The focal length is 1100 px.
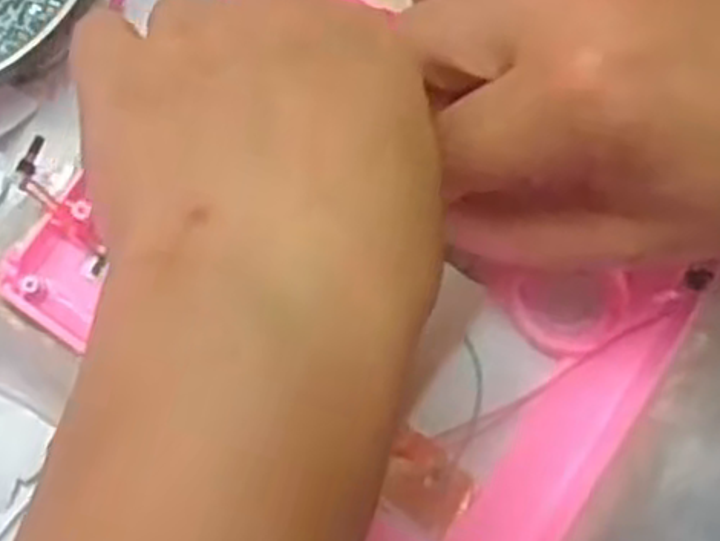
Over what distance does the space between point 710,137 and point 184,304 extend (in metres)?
0.120

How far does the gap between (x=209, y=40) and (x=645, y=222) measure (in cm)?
10.8

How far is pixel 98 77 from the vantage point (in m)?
0.254

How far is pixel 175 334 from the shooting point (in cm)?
19.0

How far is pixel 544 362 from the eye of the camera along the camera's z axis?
32.2cm

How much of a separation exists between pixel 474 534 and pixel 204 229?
5.75 inches

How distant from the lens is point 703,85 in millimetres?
240

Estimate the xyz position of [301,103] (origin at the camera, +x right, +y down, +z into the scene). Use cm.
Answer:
(-1.2, -3.4, 22.4)

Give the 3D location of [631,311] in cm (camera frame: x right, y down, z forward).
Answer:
(7.4, 1.1, 32.2)

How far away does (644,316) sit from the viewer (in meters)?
0.322

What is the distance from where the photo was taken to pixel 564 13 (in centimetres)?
24.6

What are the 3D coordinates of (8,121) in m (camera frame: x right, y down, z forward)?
(-0.112, -0.047, 0.338)

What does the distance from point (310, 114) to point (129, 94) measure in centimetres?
4.6

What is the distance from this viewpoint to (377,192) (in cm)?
21.6

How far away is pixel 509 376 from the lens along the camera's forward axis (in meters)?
0.321

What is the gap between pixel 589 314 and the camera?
0.324m
